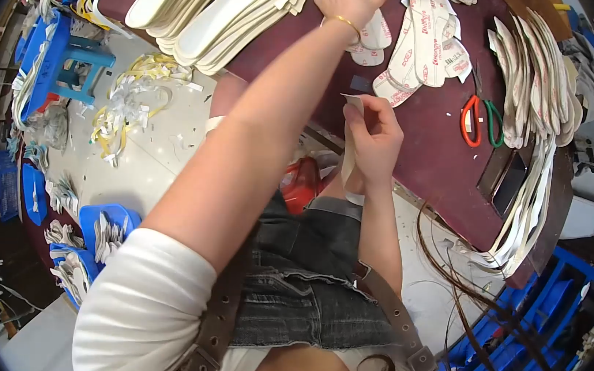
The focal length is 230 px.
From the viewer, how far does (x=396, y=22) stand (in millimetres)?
294

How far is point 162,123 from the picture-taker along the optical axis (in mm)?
1009

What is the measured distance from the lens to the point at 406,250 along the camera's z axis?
1.12m

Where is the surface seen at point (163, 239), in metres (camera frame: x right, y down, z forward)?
(-0.077, 0.031, 0.111)

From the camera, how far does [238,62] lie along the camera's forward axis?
0.33m

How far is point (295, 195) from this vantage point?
1.812 ft

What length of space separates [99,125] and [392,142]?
1.52 m

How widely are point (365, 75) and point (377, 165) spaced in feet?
0.55

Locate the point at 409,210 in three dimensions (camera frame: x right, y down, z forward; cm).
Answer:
(60.3, 13.4, 109.7)

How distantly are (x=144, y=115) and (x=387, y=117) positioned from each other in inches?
48.64

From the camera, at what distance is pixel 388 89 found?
321 millimetres

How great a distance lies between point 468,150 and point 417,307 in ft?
4.32

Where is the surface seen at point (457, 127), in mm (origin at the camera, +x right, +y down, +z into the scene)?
(302, -108, 334)

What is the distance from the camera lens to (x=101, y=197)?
1063 millimetres

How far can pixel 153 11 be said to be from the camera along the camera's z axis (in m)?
0.18

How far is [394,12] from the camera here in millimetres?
292
